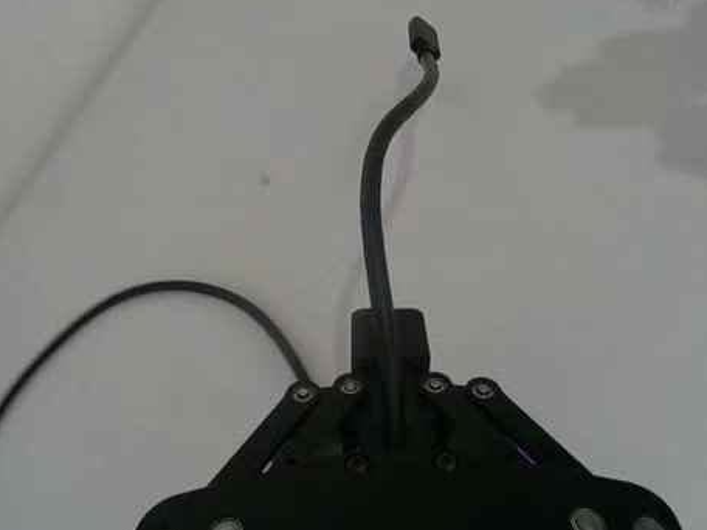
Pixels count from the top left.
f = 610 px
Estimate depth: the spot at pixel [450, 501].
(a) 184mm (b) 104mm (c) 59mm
(b) 104mm
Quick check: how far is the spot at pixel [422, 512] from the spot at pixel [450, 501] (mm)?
6mm
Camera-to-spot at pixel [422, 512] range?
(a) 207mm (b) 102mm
(b) 102mm
